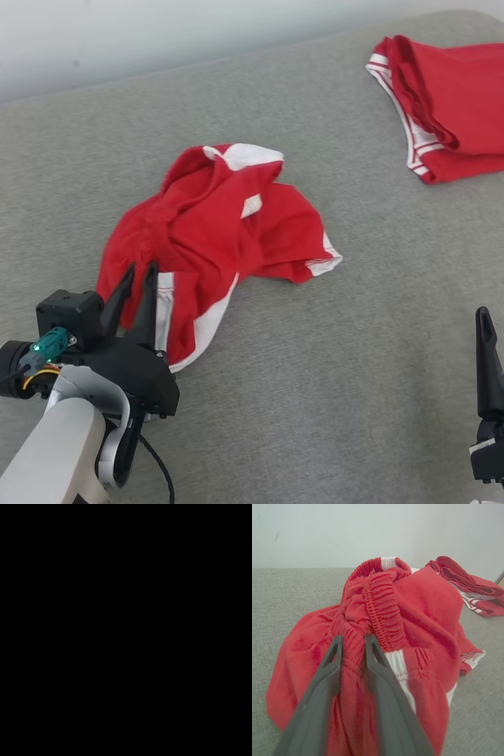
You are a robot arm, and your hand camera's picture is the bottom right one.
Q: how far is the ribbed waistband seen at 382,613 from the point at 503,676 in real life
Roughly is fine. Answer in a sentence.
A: The estimated distance from the ribbed waistband seen at 382,613 to the point at 503,676 is 23 cm.
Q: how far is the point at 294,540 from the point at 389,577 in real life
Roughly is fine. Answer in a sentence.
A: The estimated distance from the point at 294,540 to the point at 389,577 is 36 cm.
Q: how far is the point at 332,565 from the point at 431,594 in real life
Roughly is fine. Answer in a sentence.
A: The estimated distance from the point at 332,565 to the point at 431,594 is 41 cm.
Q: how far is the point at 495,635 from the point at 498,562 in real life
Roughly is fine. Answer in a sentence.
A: The estimated distance from the point at 495,635 to the point at 498,562 is 89 cm.
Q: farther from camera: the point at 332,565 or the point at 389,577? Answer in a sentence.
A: Comparing the point at 332,565 with the point at 389,577, the object at greater depth is the point at 332,565.
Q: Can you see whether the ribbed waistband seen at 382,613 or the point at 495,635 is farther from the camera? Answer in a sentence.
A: Between the ribbed waistband seen at 382,613 and the point at 495,635, the one lying at greater depth is the point at 495,635.
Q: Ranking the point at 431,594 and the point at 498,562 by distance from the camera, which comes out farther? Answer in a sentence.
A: Of the point at 431,594 and the point at 498,562, the one with the larger depth is the point at 498,562.
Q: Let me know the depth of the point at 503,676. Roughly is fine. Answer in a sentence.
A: The point at 503,676 is at a depth of 26 cm.
